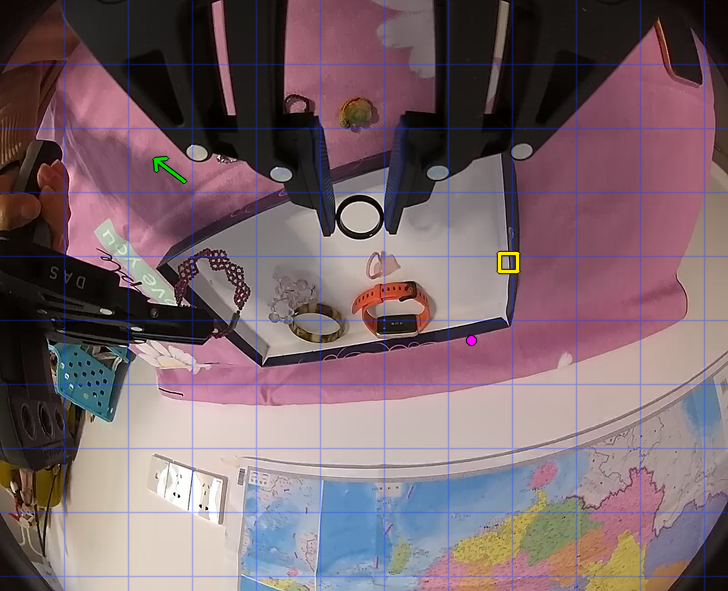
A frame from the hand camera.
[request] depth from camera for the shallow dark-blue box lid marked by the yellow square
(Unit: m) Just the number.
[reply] 0.205
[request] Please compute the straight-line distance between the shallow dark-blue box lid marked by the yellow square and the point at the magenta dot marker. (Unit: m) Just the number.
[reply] 0.162
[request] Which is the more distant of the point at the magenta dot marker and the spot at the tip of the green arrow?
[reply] point at the magenta dot marker
